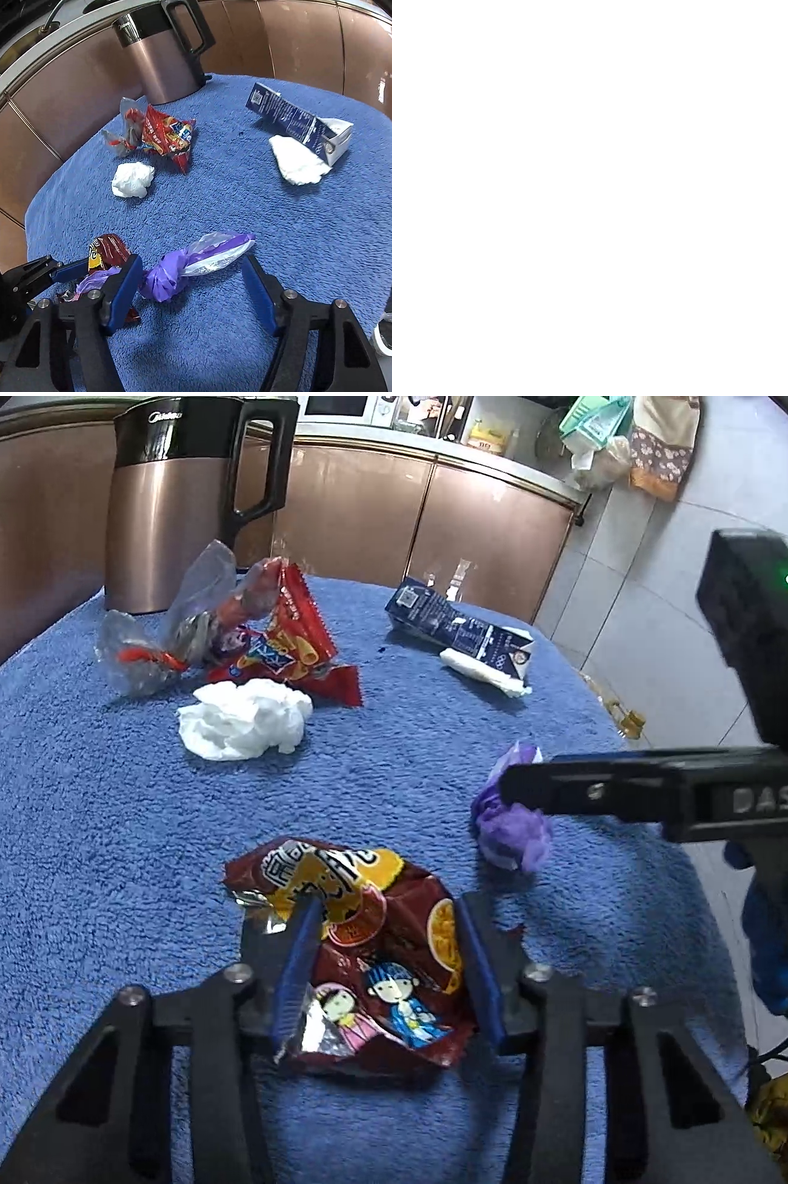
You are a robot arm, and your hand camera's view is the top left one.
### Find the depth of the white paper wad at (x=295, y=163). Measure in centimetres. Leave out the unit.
15.3

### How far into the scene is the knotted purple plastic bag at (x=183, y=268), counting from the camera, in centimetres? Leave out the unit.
12.3

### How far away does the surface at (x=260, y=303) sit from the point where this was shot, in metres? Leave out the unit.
0.075

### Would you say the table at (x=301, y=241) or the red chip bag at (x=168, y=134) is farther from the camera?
red chip bag

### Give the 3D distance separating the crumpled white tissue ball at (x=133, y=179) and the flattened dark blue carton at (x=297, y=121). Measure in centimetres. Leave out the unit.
19.5

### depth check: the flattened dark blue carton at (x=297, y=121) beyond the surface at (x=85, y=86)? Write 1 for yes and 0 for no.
0

